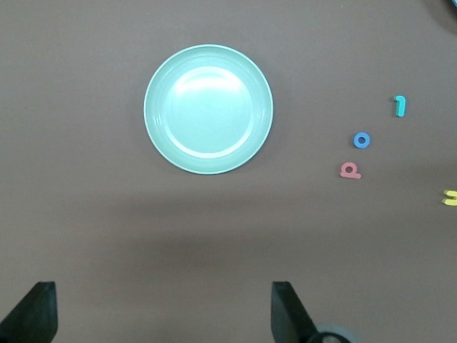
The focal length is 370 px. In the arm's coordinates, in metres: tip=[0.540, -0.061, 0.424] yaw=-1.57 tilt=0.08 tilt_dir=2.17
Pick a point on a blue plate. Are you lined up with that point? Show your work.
Blue plate: at (209, 101)
Going straight down, the gripper lands at: (198, 156)
Error right in the image ≈ 0.018 m
Error up in the image ≈ 0.087 m
Image right, in the arm's axes = (cos(yaw), sin(yaw)) = (cos(-1.57), sin(-1.57)) = (0.001, -1.000)
Image up, in the arm's axes = (-sin(yaw), cos(yaw)) = (1.000, 0.001)
Move = error right × image right + error up × image up = 0.018 × (0.001, -1.000) + 0.087 × (1.000, 0.001) = (0.087, -0.018) m
New position = tip + move = (0.540, -0.061) + (0.087, -0.018) = (0.627, -0.079) m
Distance to move = √(0.087² + (-0.018)²) = 0.089 m
Lined up (within 0.02 m)? 0.089 ≥ 0.02, so no
